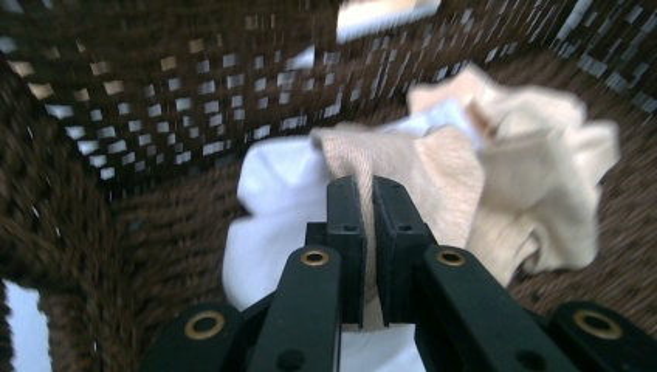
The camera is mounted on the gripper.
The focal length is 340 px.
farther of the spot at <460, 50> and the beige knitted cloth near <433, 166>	the spot at <460, 50>
